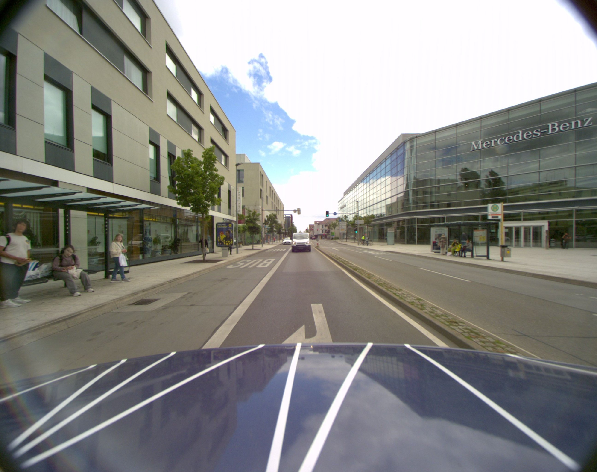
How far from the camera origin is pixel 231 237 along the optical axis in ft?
50.9

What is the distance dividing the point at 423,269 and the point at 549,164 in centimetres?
2631

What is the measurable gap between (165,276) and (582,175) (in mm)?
36875

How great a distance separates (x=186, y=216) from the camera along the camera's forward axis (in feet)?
52.0

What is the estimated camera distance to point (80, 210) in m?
5.89

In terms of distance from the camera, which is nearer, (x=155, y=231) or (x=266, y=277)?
(x=266, y=277)

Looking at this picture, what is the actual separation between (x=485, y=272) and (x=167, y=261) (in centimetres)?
1668

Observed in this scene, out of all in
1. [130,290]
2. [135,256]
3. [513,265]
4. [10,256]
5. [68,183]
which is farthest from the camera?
[135,256]

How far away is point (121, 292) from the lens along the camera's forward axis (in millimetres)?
6103

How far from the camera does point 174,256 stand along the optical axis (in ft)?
45.4

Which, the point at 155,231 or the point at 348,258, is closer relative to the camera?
the point at 348,258

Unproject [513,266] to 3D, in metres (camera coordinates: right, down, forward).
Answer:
(9.36, 1.25, 9.19)

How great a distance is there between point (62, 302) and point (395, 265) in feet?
38.5

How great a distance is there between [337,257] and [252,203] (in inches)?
1287

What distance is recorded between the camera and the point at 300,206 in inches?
1298

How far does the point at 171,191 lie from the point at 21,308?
774 centimetres

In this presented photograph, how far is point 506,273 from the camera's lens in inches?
326

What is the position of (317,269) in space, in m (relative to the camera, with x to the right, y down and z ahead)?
(0.78, 1.40, 9.37)

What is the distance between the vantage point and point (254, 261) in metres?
14.4

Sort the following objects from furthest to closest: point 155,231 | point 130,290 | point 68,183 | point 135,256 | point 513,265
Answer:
point 155,231 → point 135,256 → point 513,265 → point 68,183 → point 130,290

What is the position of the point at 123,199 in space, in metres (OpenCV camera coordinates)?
(-8.55, -1.89, 10.18)

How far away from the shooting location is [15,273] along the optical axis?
14.3ft

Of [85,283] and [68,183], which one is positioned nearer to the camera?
[85,283]
